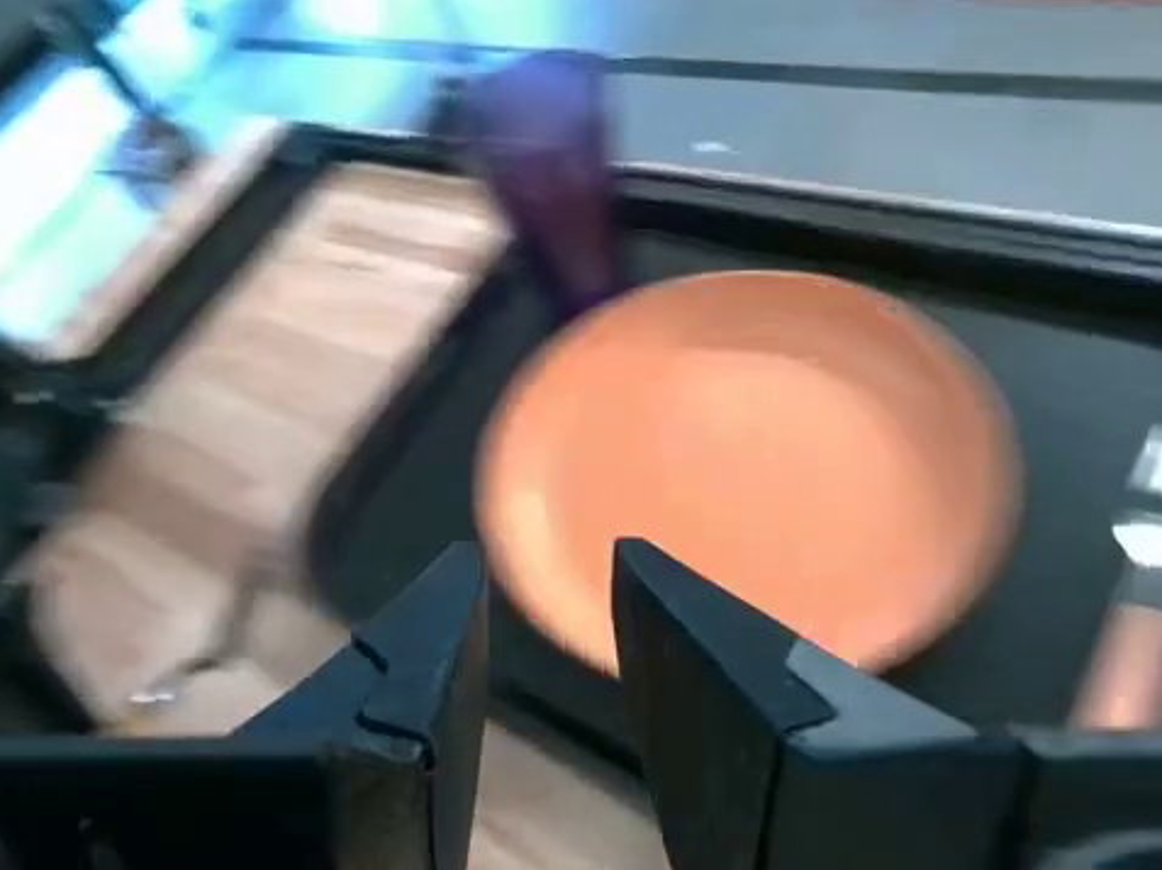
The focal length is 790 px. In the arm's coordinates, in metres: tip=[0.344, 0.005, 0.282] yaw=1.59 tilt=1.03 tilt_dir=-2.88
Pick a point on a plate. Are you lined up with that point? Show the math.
Plate: pixel (746, 471)
Going straight down, the gripper lands at: (769, 862)
Gap right in the image: about 0.026 m, after correcting for the viewing angle (in raw pixels, the point is left of the landing spot)
Gap up in the image: about 0.189 m
Image right, in the arm's axes = (cos(yaw), sin(yaw)) = (cos(1.59), sin(1.59)) = (-0.019, 1.000)
Image up, in the arm's axes = (-sin(yaw), cos(yaw)) = (-1.000, -0.019)
Move = gap right * image right + gap up * image up = 0.026 * (-0.019, 1.000) + 0.189 * (-1.000, -0.019) = (-0.189, 0.022) m
New position = tip + move = (0.344, 0.005) + (-0.189, 0.022) = (0.155, 0.027) m
Length of the move = sqrt((-0.189)^2 + 0.022^2) = 0.190 m
Lined up (within 0.02 m)? 0.190 >= 0.02, so no
